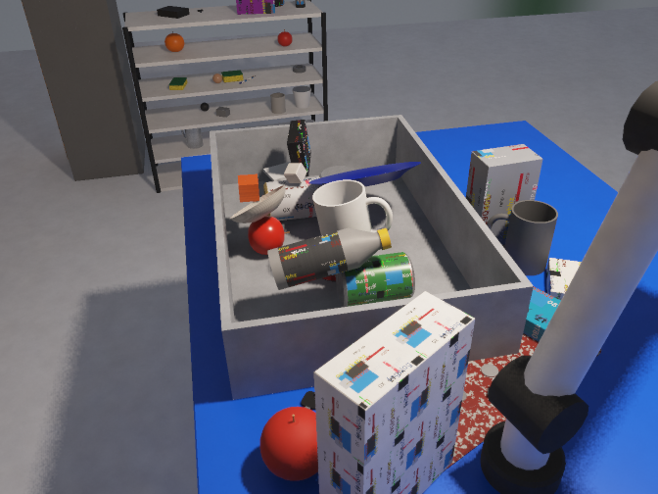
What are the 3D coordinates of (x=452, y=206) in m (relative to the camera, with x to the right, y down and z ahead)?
(0.207, -0.068, 0.987)

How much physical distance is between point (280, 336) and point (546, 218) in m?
0.516

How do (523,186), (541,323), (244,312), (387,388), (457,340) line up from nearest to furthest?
(387,388) < (457,340) < (541,323) < (244,312) < (523,186)

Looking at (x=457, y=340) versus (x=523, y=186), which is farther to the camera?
(x=523, y=186)

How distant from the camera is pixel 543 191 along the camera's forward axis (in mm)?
1217

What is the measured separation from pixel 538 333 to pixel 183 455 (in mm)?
1090

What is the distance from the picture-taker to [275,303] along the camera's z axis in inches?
36.62

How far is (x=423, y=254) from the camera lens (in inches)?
40.63

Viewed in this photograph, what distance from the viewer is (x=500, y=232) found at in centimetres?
102.7

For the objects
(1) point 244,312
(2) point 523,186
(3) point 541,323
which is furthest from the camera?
(2) point 523,186

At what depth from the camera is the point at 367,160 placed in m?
1.285

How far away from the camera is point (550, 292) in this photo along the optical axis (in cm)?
90.7

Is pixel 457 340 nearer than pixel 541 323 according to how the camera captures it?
Yes

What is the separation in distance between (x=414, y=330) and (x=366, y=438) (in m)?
0.109

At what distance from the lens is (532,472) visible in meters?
0.637

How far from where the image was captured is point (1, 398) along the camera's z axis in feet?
5.766

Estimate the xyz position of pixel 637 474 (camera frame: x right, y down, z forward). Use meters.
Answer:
(0.354, 0.261, 0.671)

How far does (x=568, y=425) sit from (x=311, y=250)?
0.399 meters

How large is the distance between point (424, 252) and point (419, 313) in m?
0.476

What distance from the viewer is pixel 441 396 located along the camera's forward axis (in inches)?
22.88

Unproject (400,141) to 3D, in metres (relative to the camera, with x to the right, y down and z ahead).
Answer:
(0.151, -0.221, 1.241)

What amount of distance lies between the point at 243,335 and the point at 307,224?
0.431m
